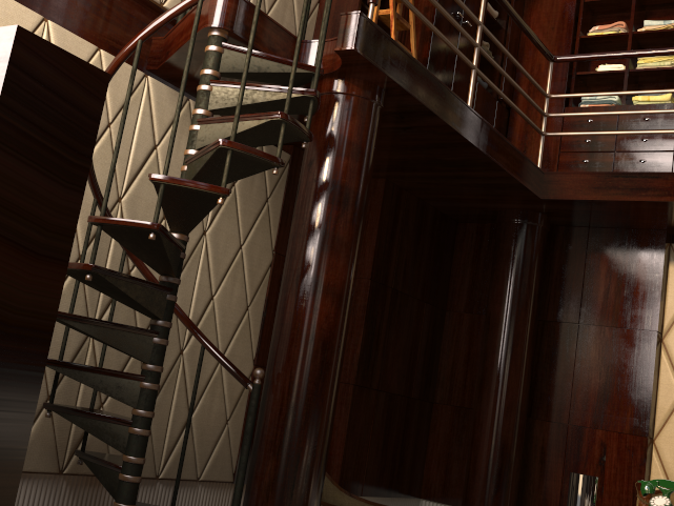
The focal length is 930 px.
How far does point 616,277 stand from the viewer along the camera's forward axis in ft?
19.0

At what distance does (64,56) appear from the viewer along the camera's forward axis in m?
2.18

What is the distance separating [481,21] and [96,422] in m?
2.75

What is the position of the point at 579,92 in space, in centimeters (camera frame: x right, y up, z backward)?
(168, 112, -654)

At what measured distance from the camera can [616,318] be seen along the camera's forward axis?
226 inches

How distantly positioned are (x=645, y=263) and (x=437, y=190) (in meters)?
1.31

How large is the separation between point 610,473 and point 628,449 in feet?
0.57

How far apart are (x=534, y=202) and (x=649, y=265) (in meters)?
0.81

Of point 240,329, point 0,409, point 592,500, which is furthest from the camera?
point 240,329

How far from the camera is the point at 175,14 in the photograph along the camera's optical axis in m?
3.26

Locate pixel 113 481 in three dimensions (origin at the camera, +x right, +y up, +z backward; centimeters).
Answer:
(-83, -84, -345)

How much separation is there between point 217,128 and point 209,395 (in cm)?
162

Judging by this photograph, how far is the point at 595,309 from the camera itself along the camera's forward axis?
5.82 metres

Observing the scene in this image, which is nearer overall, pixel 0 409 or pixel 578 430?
pixel 0 409

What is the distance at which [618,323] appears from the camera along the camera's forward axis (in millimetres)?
5732

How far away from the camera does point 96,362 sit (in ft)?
13.1

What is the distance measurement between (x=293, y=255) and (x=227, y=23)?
3.23ft

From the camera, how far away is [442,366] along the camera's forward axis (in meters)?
6.24

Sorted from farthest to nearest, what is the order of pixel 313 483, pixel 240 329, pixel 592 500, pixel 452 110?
pixel 240 329
pixel 452 110
pixel 313 483
pixel 592 500

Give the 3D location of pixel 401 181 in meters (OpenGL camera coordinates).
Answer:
(0.38, 0.43, -5.56)

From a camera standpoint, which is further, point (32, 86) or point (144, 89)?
point (144, 89)

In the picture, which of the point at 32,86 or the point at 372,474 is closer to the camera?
the point at 32,86

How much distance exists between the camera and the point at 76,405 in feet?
12.8
